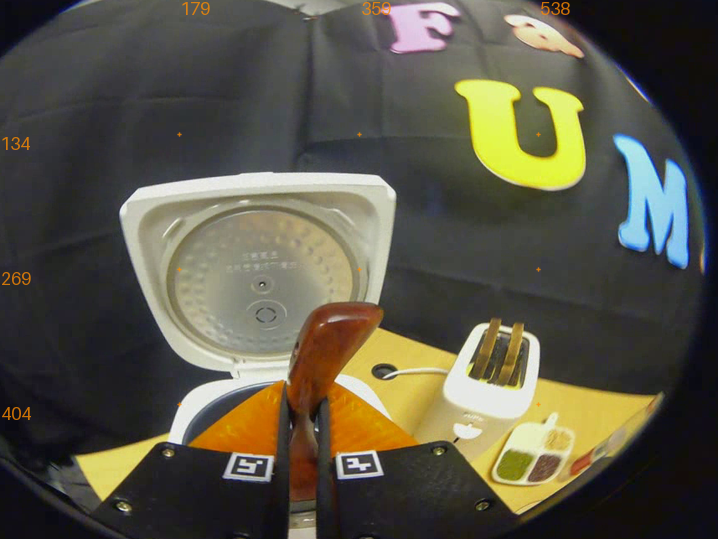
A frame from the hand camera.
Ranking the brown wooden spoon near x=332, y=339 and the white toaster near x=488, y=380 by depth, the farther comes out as the white toaster.
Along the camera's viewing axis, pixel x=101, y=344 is 525 mm out.
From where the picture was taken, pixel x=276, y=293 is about 250 mm away.
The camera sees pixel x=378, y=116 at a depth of 705 mm.
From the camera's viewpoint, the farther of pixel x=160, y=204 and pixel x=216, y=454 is pixel x=160, y=204.
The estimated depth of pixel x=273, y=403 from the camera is 108 mm.
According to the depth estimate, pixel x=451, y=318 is 767 mm from the camera.
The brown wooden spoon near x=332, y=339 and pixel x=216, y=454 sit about 63 mm from each other.
